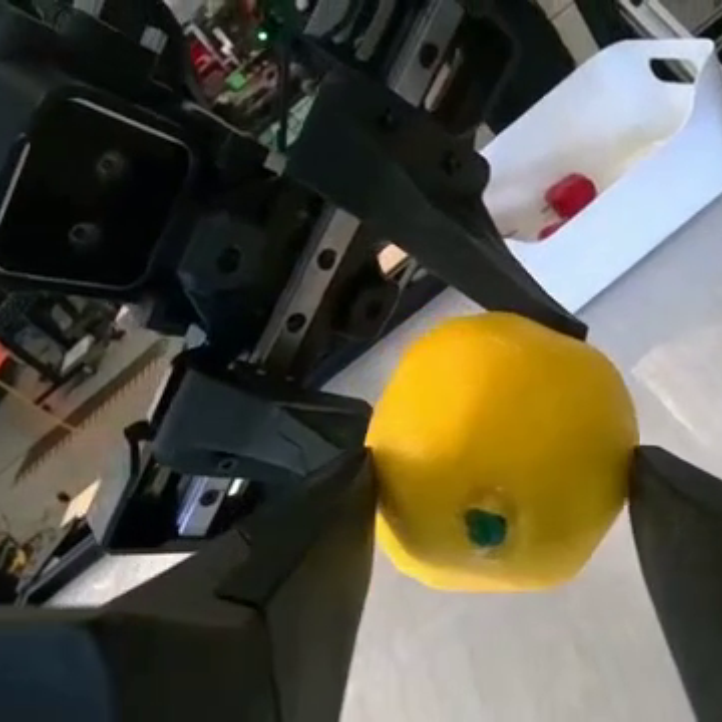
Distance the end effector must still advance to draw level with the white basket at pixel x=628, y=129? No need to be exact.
Approx. 17 inches.

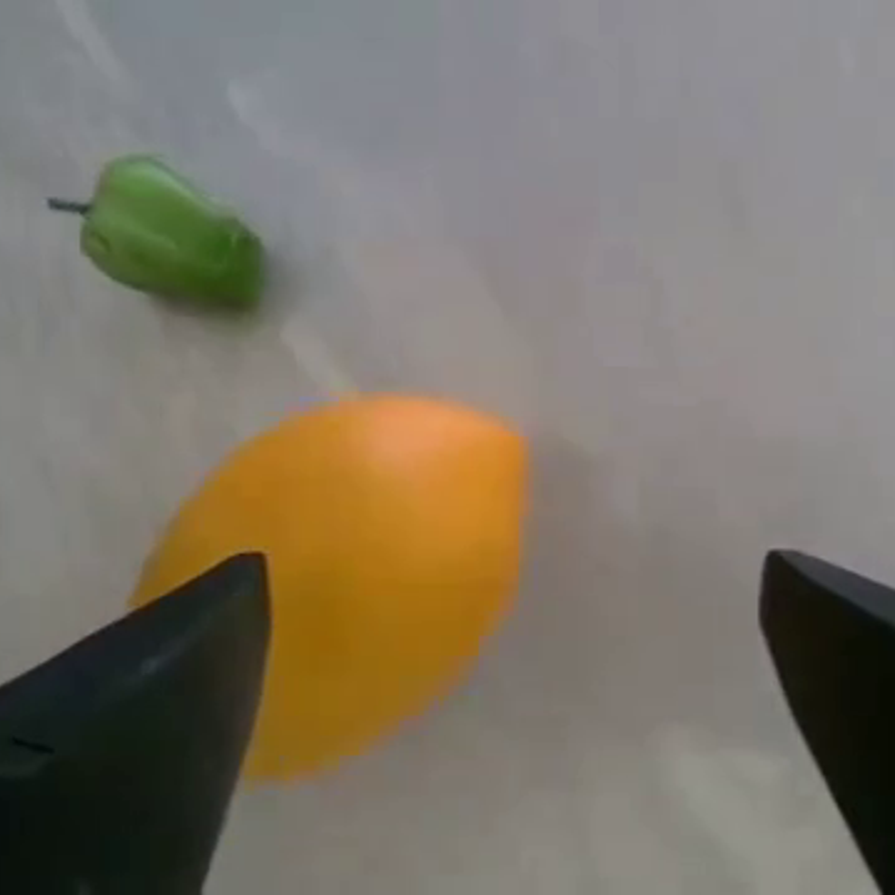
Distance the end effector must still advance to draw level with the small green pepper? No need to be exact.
Approx. 3 inches.

